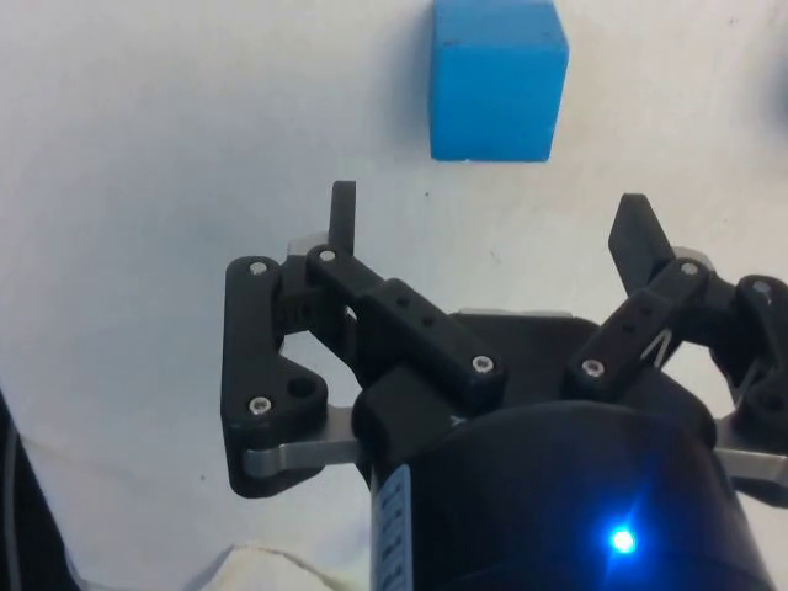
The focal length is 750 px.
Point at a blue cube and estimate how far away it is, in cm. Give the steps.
Location: (499, 49)
Edge pixels: (431, 80), (563, 80)
Size in pixels = 563 − 431 = 132 px
Real size ≈ 5.1 cm
Depth = focal length × real size / size in pixels = 750 × 5.1 / 132 = 29.0 cm
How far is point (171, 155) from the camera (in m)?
0.373
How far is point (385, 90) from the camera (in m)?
0.349
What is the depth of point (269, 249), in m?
0.410
